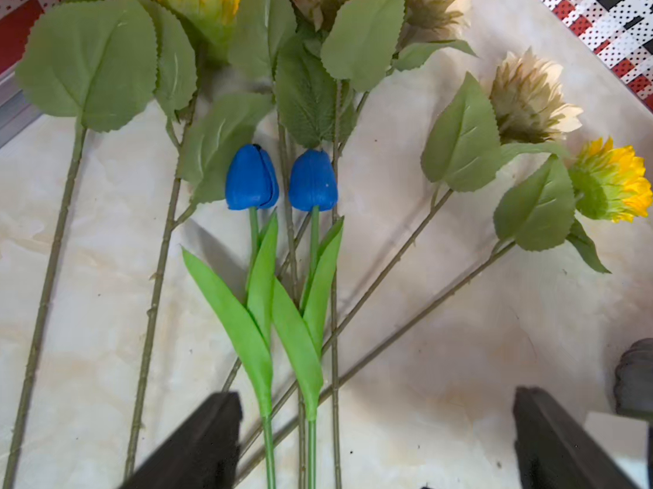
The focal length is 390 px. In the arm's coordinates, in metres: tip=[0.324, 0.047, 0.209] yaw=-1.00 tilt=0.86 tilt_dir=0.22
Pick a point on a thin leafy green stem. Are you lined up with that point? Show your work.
Thin leafy green stem: pixel (446, 295)
Spot straight below the gripper: (272, 359)
Gap right in the picture ≈ 0.139 m
Gap up in the picture ≈ 0.041 m
Picture right, in the arm's axes = (cos(yaw), sin(yaw)) = (cos(-1.00), sin(-1.00)) = (0.540, -0.841)
Picture up, in the arm's axes = (-sin(yaw), cos(yaw)) = (0.841, 0.540)
Move = gap right × picture right + gap up × picture up = 0.139 × (0.540, -0.841) + 0.041 × (0.841, 0.540) = (0.110, -0.095) m
New position = tip + move = (0.324, 0.047) + (0.110, -0.095) = (0.434, -0.048) m
Distance to move = √(0.110² + (-0.095)²) = 0.145 m
Lined up (within 0.02 m)? 0.145 ≥ 0.02, so no
